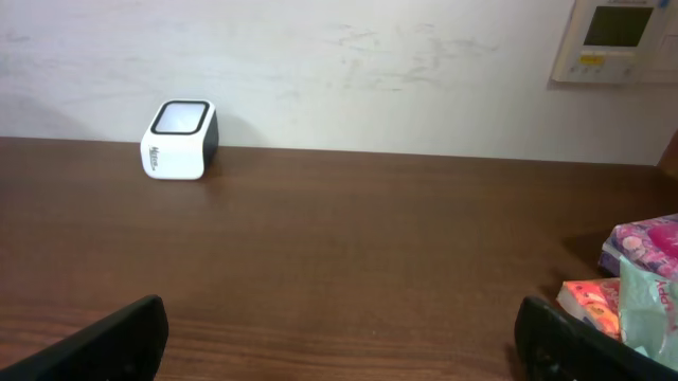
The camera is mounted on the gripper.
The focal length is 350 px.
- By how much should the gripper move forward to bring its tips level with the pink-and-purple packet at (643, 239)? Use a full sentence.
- The forward offset of the pink-and-purple packet at (643, 239) from the gripper's fingertips along the gripper's axis is 0.209m.
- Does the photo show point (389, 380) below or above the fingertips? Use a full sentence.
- Point (389, 380) appears below the fingertips in the photo.
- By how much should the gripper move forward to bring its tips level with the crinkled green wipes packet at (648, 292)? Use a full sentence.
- The forward offset of the crinkled green wipes packet at (648, 292) from the gripper's fingertips along the gripper's axis is 0.144m.
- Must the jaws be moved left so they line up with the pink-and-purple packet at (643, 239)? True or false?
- false
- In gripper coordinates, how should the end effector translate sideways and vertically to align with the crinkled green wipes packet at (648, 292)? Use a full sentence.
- In gripper coordinates, pointing the fingers straight at the crinkled green wipes packet at (648, 292) calls for a shift of 0.249m right and 0.117m down.
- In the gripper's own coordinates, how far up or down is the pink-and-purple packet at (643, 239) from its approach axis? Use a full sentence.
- The up/down offset of the pink-and-purple packet at (643, 239) from the tool axis, in the gripper frame, is 0.110m down.
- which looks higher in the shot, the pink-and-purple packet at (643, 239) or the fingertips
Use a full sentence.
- In the shot, the pink-and-purple packet at (643, 239) appears higher than the fingertips.
